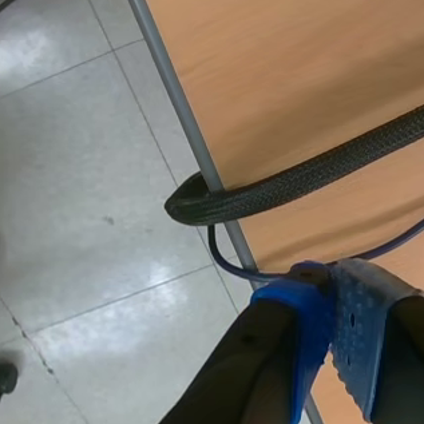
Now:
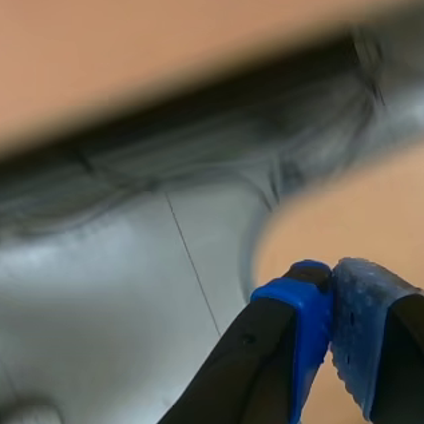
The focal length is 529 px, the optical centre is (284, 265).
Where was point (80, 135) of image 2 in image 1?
out of view
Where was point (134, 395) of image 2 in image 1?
[72, 212]
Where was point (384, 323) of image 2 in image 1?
on the gripper
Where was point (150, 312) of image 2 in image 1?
[77, 119]
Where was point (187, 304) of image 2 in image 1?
[118, 108]
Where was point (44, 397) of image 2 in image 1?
out of view
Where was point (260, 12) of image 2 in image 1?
out of view
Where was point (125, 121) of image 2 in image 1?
out of view
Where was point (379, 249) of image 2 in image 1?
out of view
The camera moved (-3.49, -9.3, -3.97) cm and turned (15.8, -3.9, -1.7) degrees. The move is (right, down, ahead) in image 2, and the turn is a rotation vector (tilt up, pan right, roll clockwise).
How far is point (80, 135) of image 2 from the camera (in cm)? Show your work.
In image 1: out of view, so can't triangulate
Depth ≈ 31.1 cm
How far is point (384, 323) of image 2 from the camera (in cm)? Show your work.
In image 1: it moves with the camera, so can't triangulate
Depth ≈ 10.5 cm
